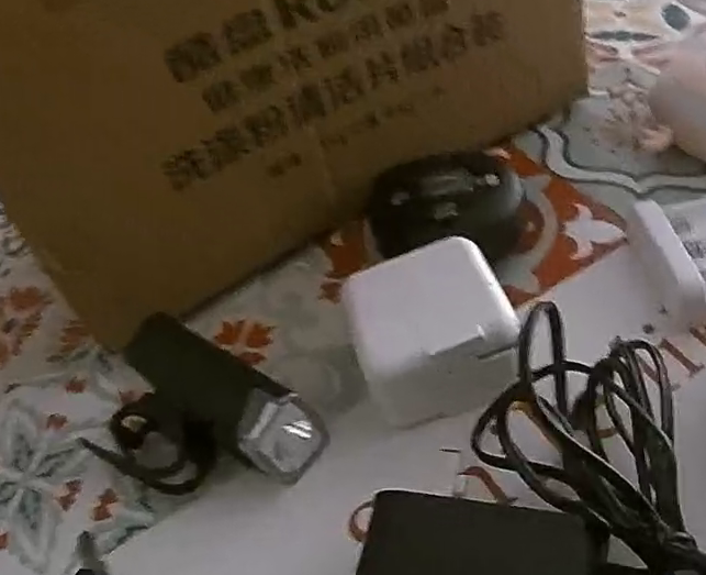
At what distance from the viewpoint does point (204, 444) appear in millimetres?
193

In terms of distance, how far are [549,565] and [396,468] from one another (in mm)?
65

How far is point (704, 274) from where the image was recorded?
0.629 ft

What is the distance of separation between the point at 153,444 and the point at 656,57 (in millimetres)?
294

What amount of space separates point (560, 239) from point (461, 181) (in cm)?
4.1

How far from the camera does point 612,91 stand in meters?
0.293

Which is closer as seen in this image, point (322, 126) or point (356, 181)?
point (322, 126)

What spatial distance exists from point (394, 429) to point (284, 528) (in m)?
0.043

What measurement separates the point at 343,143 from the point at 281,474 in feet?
0.392

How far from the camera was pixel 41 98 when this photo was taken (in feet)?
0.599

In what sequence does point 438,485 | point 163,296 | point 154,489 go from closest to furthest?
1. point 438,485
2. point 154,489
3. point 163,296

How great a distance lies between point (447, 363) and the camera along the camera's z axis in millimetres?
175

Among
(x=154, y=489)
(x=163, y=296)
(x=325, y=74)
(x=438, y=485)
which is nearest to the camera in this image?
(x=438, y=485)

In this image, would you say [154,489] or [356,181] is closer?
[154,489]

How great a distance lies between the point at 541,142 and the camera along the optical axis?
10.86 inches

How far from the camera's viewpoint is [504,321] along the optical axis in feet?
0.573

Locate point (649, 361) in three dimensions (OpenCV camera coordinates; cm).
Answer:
(8.7, 2.0, 18.3)

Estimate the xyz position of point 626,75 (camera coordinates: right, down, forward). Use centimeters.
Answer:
(13.1, -10.7, 30.0)

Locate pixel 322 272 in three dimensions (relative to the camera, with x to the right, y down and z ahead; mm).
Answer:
(-11, -6, 251)

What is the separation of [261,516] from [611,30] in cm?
31.2

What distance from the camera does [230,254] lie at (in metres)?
0.245

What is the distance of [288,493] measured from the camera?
18.6 centimetres

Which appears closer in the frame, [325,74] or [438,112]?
[325,74]
